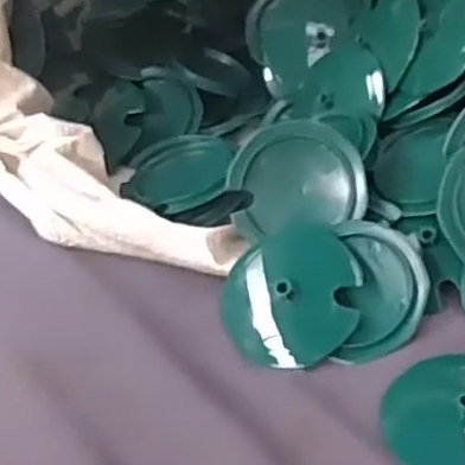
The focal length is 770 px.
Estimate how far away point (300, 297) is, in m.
0.408
